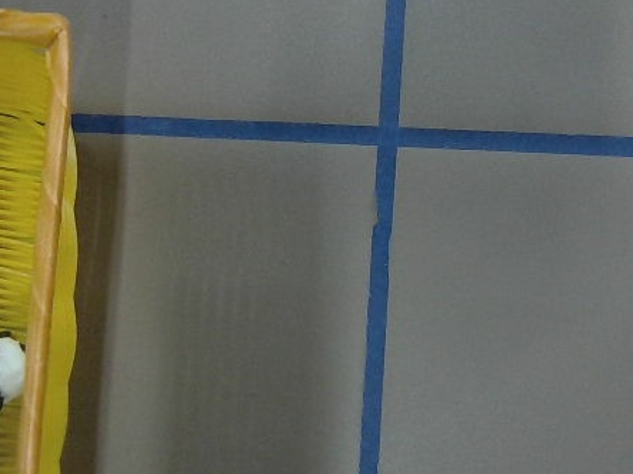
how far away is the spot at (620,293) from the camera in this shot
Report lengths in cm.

32.7 cm.

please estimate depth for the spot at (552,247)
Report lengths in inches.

13.0 in.

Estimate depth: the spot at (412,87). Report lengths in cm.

33.4 cm.

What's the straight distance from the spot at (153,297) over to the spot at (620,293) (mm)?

239 mm.

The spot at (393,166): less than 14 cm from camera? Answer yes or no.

No.

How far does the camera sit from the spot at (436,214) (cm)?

33.6 cm.

